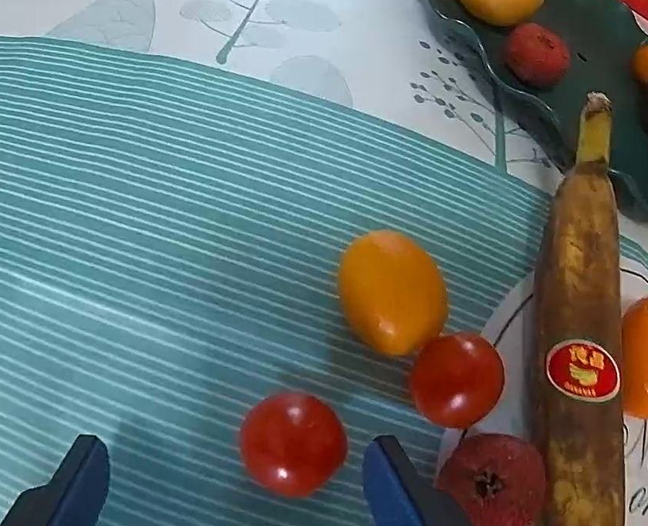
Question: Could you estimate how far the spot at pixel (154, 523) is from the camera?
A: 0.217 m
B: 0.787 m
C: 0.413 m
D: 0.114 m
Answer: D: 0.114 m

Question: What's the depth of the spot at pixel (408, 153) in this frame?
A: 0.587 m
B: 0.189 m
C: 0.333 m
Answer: B: 0.189 m

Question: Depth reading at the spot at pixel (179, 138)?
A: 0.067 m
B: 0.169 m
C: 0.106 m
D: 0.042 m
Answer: B: 0.169 m

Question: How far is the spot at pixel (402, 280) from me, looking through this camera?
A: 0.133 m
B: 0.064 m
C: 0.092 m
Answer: A: 0.133 m

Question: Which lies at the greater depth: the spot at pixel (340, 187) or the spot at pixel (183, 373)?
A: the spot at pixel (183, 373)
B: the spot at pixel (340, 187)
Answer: B: the spot at pixel (340, 187)

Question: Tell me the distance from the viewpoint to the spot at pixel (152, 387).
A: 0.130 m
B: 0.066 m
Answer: A: 0.130 m

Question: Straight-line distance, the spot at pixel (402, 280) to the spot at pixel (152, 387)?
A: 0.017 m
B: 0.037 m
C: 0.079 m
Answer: C: 0.079 m

